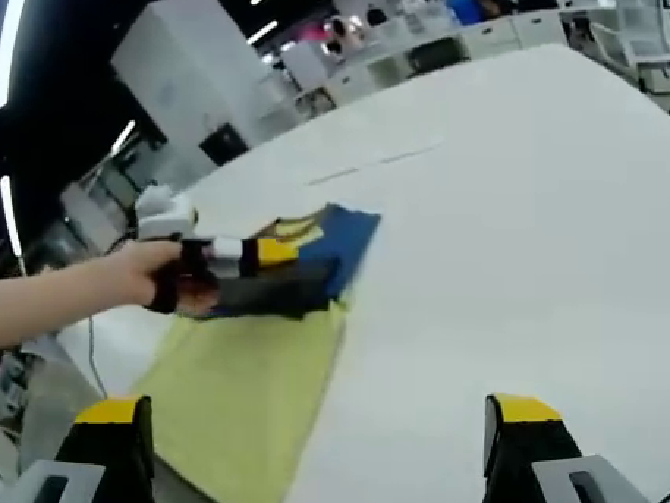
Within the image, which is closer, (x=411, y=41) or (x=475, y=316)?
(x=475, y=316)

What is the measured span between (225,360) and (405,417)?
0.249 m

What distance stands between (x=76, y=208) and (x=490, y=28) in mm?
7230

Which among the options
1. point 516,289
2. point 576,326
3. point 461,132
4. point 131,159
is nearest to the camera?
point 576,326

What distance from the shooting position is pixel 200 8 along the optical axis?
7.996ft

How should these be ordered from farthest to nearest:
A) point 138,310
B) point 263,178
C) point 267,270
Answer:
point 263,178 > point 138,310 > point 267,270

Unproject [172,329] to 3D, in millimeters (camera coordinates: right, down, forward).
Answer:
(-295, 140, 500)

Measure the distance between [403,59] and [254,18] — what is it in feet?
14.875

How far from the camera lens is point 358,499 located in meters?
0.170

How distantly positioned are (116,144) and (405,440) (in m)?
6.976

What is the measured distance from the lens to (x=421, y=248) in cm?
33.8

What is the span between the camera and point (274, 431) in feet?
0.815

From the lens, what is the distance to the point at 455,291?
273mm

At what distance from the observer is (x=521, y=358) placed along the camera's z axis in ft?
0.630

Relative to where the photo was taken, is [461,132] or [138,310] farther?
[138,310]

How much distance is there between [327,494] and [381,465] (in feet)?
0.160

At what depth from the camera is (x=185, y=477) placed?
241 millimetres

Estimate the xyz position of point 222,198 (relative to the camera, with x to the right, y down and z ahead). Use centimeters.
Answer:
(-38.3, -18.3, 100.5)

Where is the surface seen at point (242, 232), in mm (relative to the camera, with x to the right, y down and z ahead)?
(-201, -43, 658)

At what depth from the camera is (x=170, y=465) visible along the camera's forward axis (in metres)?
0.263

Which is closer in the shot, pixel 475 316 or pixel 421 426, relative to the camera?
pixel 421 426

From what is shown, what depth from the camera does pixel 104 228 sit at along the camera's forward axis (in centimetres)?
530.2

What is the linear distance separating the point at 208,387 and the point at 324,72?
258.3 centimetres
